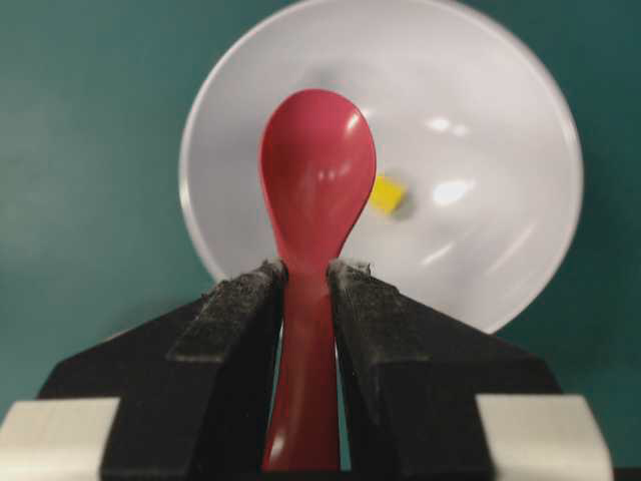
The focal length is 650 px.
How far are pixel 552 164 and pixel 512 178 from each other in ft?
0.074

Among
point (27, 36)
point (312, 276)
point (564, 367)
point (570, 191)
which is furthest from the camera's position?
point (27, 36)

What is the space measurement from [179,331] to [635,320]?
0.256 m

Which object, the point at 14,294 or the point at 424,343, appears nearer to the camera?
the point at 424,343

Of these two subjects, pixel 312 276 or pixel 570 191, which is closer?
pixel 312 276

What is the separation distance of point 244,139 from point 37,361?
0.140m

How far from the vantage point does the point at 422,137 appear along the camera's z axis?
0.301 m

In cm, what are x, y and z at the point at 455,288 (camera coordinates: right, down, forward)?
(5.7, 1.6, 26.8)

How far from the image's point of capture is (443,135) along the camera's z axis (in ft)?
0.976

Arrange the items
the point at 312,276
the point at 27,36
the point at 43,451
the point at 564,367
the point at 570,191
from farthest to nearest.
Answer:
the point at 27,36, the point at 564,367, the point at 570,191, the point at 312,276, the point at 43,451

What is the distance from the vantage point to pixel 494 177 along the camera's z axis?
28.3cm

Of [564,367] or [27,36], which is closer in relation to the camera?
[564,367]

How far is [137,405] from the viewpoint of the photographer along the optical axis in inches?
3.11

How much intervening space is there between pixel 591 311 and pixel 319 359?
0.208 meters

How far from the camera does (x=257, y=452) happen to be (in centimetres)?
12.1

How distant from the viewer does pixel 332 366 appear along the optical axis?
131mm

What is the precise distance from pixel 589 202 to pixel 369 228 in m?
0.106

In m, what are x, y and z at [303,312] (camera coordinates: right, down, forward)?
(-0.003, 0.013, 0.141)

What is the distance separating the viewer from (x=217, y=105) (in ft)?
0.874

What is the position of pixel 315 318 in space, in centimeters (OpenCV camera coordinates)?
(0.0, 1.5, 13.9)

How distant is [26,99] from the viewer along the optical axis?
329 mm

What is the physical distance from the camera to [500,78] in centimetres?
27.1
